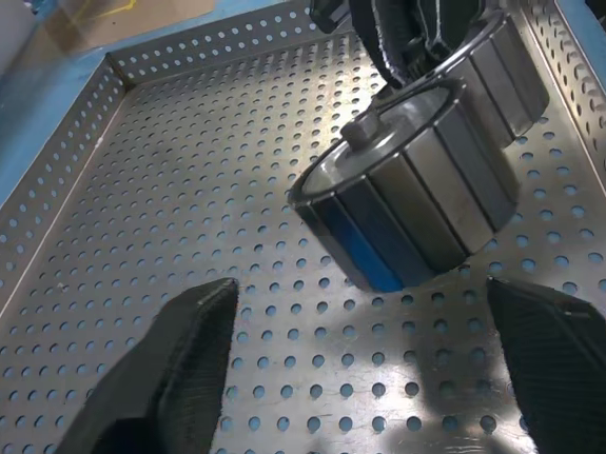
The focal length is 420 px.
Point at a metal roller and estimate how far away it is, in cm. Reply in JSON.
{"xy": [413, 192], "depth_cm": 6.7}
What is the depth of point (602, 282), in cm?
17.7
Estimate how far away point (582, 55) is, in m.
0.233
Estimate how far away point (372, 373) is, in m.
0.187
